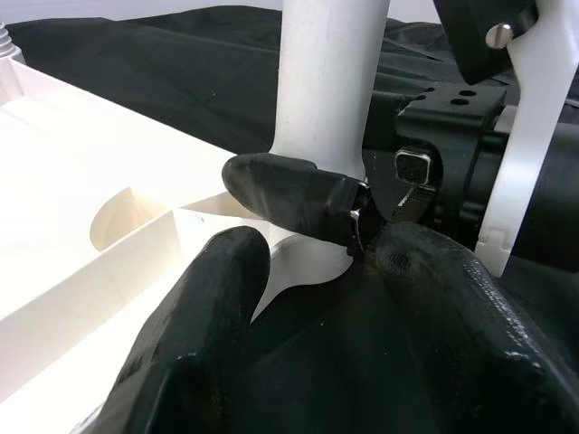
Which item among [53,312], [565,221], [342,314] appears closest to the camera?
[565,221]

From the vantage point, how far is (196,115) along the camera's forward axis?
13.92 inches

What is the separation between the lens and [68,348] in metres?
0.14

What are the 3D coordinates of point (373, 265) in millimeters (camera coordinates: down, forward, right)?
(14, 108, 24)

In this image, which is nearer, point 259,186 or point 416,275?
point 416,275

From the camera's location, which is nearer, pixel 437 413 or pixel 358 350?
pixel 437 413

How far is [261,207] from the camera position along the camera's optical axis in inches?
5.16

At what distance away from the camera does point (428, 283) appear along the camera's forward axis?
0.238ft

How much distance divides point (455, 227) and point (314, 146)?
55 mm

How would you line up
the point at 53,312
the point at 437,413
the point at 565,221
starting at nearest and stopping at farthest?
the point at 437,413, the point at 565,221, the point at 53,312

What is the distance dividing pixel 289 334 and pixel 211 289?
0.12 metres

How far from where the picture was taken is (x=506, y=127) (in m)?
0.11

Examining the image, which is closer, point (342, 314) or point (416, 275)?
point (416, 275)

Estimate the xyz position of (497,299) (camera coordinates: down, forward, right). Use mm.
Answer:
(14, 62, 35)

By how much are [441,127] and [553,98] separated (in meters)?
0.03

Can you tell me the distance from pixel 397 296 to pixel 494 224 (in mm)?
41

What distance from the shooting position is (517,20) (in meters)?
0.09

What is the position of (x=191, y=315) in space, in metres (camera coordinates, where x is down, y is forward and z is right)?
(0.016, 0.061, -0.017)

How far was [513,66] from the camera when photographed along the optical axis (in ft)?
0.32

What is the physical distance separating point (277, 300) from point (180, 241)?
2.37 inches

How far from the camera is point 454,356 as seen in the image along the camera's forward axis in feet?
0.20

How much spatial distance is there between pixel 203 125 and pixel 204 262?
288 millimetres

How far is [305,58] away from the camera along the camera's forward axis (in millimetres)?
127
